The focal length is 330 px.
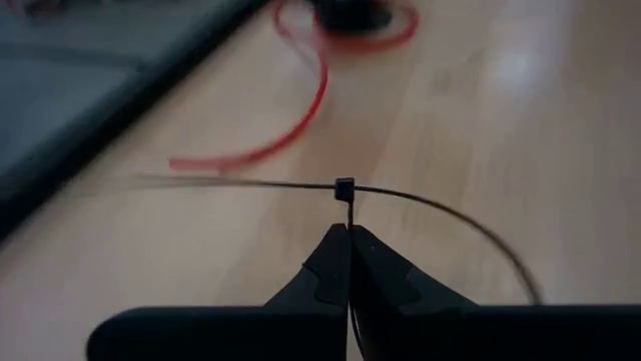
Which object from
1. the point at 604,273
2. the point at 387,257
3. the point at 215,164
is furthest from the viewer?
the point at 215,164

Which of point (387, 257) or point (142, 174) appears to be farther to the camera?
point (142, 174)

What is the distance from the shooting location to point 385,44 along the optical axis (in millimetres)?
246

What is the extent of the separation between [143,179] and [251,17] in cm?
20.9

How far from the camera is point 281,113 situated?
20.8 centimetres

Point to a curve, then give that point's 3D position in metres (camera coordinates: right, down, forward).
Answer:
(496, 240), at (0.071, 0.023, 0.131)

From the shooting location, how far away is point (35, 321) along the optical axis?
133 millimetres

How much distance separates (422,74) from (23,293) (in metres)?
0.24

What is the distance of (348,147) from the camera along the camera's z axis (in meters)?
0.18

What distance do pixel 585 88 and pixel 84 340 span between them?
10.90 inches

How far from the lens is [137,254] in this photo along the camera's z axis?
0.15 metres

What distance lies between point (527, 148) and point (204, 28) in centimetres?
25.6

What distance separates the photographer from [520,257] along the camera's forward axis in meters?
0.12

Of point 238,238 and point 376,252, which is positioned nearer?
point 376,252

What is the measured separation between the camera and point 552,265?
121 mm

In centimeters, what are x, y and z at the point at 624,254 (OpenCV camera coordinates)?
(11.3, 2.7, 12.1)

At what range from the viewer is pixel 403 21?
26.8 cm

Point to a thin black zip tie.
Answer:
(344, 188)

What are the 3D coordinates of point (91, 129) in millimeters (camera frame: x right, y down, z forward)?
(-141, -33, 197)
